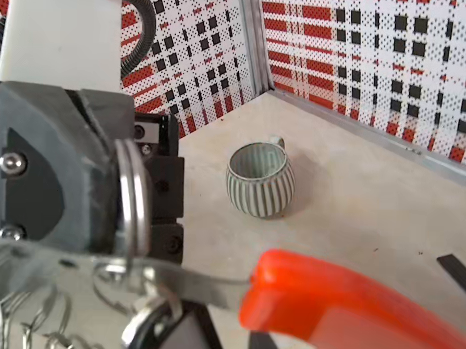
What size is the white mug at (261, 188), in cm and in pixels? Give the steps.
Real size ≈ 10.9 cm
Edges: (249, 144), (269, 216)
Size in the image = √((269 - 249)² + (216 - 144)²) = 75 px
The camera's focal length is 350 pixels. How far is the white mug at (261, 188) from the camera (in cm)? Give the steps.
Distance = focal length × real size / size in the image = 350 × 10.9 / 75 = 50.9 cm
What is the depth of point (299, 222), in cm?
49.8
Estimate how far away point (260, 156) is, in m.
0.541
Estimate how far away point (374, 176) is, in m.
0.531
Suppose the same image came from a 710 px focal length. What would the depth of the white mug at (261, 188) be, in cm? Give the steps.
Distance = focal length × real size / size in the image = 710 × 10.9 / 75 = 103.2 cm
